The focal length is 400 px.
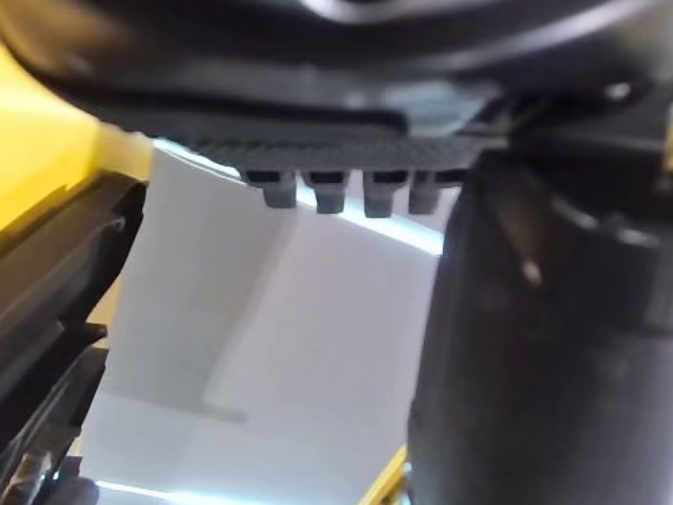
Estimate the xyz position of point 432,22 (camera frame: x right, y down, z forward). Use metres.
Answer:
(0.011, -0.027, 0.047)

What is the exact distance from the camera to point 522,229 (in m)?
0.05

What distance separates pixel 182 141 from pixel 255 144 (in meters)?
0.01

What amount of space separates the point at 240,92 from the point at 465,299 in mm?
43

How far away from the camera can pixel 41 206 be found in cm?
32.3

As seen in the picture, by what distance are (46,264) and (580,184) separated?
332 millimetres

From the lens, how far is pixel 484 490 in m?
0.06

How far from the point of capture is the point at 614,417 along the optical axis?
4.6 cm

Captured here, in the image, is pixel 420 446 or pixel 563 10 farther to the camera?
pixel 420 446

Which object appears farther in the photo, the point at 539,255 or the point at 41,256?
the point at 41,256

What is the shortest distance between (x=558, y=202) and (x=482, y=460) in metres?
0.04

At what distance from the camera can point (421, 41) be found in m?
0.05

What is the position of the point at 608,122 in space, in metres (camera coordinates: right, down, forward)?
(0.034, -0.016, 0.049)

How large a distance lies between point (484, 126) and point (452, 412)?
44 mm

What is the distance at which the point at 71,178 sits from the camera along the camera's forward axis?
0.35 meters

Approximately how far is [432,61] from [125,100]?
0.04 meters

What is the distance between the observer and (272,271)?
813mm

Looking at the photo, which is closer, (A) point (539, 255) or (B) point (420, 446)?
(A) point (539, 255)

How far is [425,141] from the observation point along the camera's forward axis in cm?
6.2

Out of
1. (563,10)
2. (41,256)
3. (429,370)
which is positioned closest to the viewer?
(563,10)

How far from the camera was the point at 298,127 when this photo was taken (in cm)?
6.2

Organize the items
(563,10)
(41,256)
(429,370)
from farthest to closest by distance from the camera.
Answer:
(41,256) → (429,370) → (563,10)

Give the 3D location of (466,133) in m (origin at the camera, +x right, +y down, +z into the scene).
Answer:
(0.019, -0.017, 0.058)
